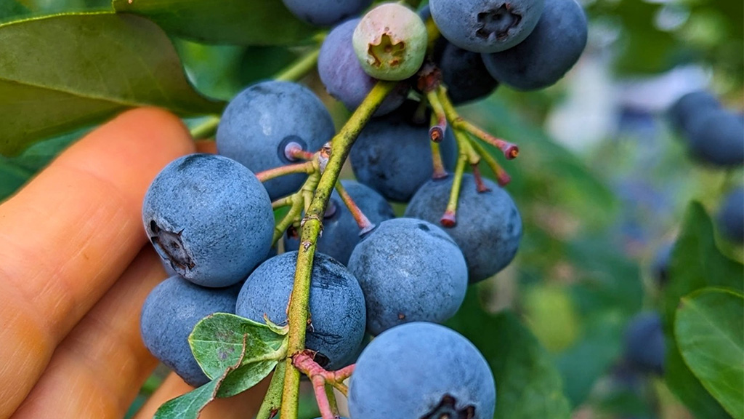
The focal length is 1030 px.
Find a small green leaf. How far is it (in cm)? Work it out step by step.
Location: (234, 343)
Edges: (189, 342), (281, 345)
Apparent size = sqrt((281 - 189)**2 + (345 - 342)**2) = 92 px
Real size ~ 1.0 cm
Depth = focal length * real size / apparent size = 1030 * 1.0 / 92 = 11.2 cm
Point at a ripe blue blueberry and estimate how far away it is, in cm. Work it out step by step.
Location: (209, 218)
Edges: (164, 168), (252, 269)
Apparent size = sqrt((252 - 164)**2 + (269 - 168)**2) = 134 px
Real size ~ 1.6 cm
Depth = focal length * real size / apparent size = 1030 * 1.6 / 134 = 12.3 cm
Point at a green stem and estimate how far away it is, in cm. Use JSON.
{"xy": [455, 193], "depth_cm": 13.6}
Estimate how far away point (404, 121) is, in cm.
14.7
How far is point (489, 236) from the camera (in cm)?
13.7
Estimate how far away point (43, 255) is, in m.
0.140
